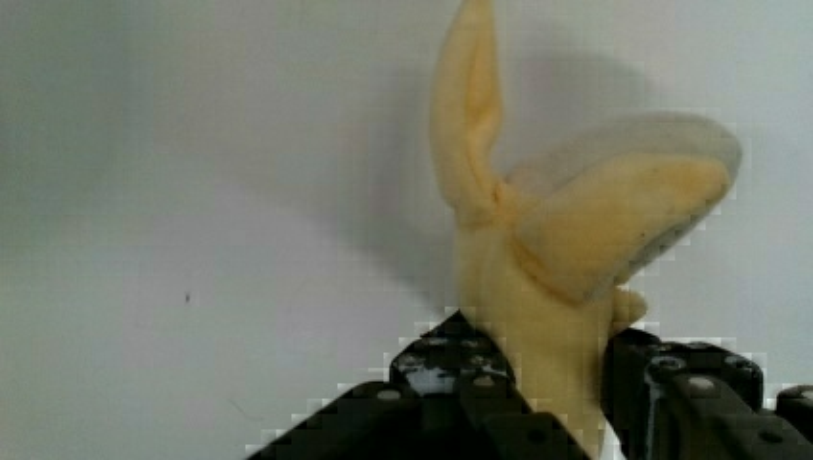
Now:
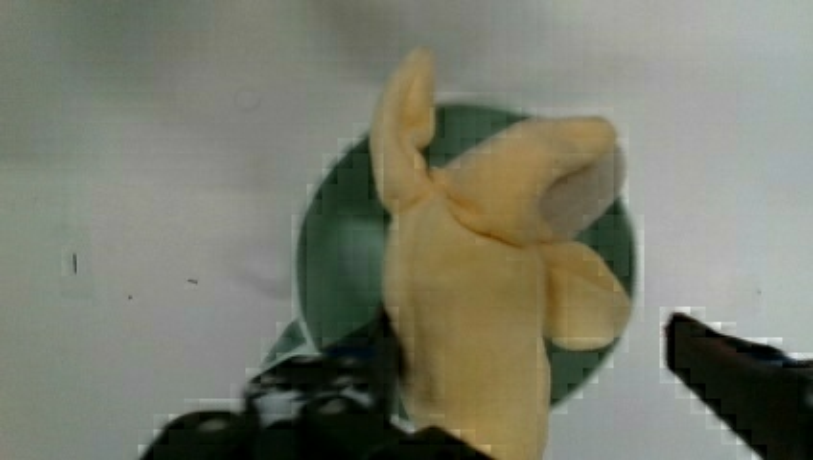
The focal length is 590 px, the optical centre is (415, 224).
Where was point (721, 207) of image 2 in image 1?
out of view
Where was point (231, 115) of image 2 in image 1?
out of view
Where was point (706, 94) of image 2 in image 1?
out of view
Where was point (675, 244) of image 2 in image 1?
out of view
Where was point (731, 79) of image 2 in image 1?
out of view
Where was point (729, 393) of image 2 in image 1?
on the gripper
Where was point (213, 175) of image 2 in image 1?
out of view
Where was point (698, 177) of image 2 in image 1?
out of view
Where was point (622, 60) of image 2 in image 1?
out of view
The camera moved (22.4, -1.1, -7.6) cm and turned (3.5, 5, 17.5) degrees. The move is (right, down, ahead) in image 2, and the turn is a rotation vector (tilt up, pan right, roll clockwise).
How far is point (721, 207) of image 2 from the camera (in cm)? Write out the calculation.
In image 1: out of view, so can't triangulate
Estimated depth ≈ 28.9 cm
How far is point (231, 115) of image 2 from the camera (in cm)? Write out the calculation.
In image 1: out of view, so can't triangulate
Estimated depth ≈ 28.6 cm
